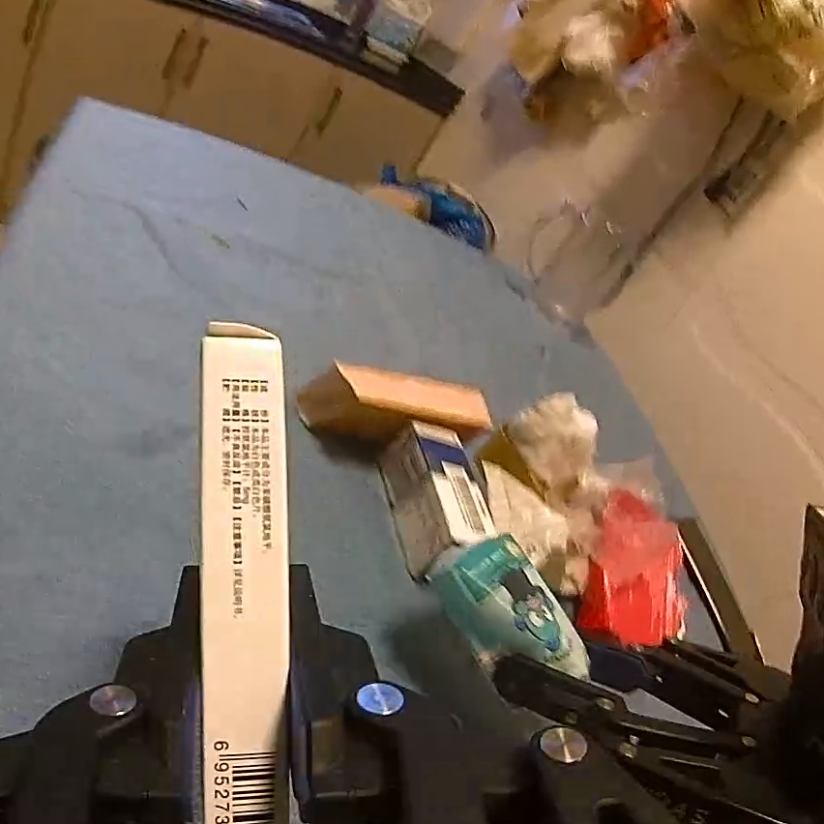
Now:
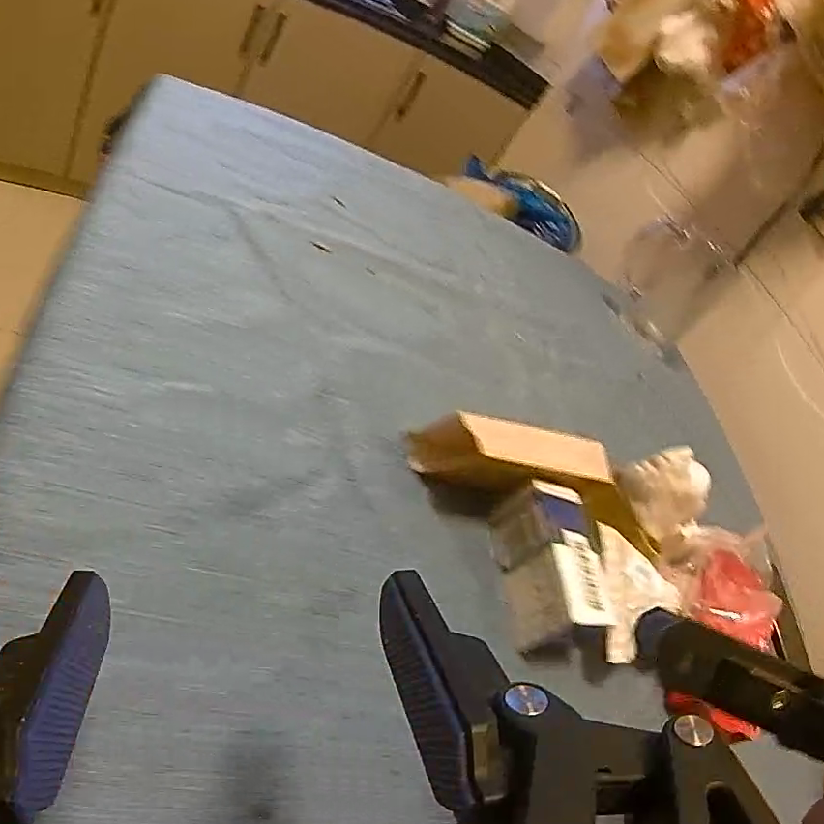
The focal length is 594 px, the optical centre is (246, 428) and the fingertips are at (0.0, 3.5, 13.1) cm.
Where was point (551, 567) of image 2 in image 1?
[431, 497]
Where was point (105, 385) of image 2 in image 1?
[24, 359]
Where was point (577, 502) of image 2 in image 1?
[459, 444]
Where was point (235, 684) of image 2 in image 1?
[132, 615]
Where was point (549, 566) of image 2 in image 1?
[430, 495]
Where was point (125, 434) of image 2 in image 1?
[42, 393]
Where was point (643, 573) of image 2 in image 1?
[531, 506]
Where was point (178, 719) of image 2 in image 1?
[77, 649]
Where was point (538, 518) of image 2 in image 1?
[418, 455]
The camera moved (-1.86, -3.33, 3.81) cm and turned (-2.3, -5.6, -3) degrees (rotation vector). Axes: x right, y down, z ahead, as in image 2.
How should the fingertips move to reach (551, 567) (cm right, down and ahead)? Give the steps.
In image 1: (431, 497)
Lens distortion: too large to triangulate
Estimated depth ≈ 23.0 cm
Right of the camera ≈ 13.3 cm
Down from the camera ≈ 6.1 cm
From the fingertips = (right, down, depth) - fingertips = (13.3, 6.1, 23.0) - (0.0, 3.5, 13.1) = (13.3, 2.6, 9.9) cm
Is that point where the fingertips would close? no
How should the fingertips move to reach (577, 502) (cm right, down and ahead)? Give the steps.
In image 1: (459, 444)
Lens distortion: too large to triangulate
Estimated depth ≈ 25.8 cm
Right of the camera ≈ 16.3 cm
Down from the camera ≈ 3.6 cm
From the fingertips = (right, down, depth) - fingertips = (16.3, 3.6, 25.8) - (0.0, 3.5, 13.1) = (16.3, 0.1, 12.7) cm
Is that point where the fingertips would close? no
